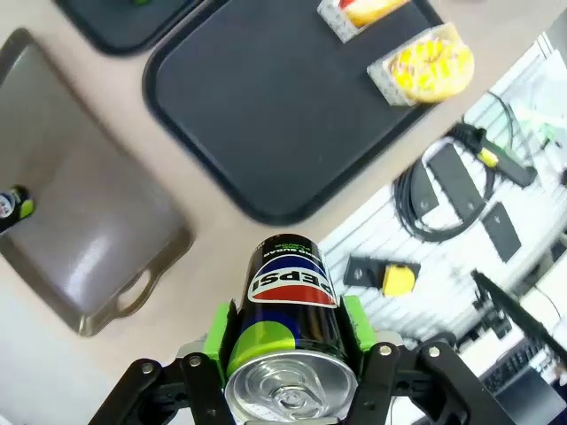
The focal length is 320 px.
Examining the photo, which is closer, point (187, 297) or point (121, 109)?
point (121, 109)

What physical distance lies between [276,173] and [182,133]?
12.1 centimetres

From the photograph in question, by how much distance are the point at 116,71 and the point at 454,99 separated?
0.42 meters

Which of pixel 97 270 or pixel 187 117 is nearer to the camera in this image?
pixel 187 117

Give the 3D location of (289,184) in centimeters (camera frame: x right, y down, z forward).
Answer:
(0.7, -3.8, 38.1)

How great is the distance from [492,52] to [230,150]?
0.39 m

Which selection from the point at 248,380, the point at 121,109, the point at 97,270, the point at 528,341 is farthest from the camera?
the point at 528,341

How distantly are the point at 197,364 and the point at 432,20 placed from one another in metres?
0.43

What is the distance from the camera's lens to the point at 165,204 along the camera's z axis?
37.7 cm

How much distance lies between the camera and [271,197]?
384 mm

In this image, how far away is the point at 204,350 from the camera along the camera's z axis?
0.346 feet

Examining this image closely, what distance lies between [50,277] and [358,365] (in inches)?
19.33

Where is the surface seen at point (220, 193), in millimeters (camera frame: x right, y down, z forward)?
(-76, -28, 379)

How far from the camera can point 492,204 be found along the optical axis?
57.3 centimetres

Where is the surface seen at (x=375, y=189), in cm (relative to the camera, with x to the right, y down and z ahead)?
(11.5, -3.4, 39.3)

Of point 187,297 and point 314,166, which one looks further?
point 187,297

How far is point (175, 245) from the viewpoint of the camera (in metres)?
0.39

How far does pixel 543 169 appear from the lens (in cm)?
54.5

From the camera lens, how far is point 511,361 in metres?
0.65

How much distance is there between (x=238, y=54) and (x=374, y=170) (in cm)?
21.3

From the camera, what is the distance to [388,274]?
0.57 m

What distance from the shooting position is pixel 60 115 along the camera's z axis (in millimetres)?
325

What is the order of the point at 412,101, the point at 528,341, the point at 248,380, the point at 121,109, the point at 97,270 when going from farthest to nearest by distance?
the point at 528,341 → the point at 97,270 → the point at 121,109 → the point at 412,101 → the point at 248,380
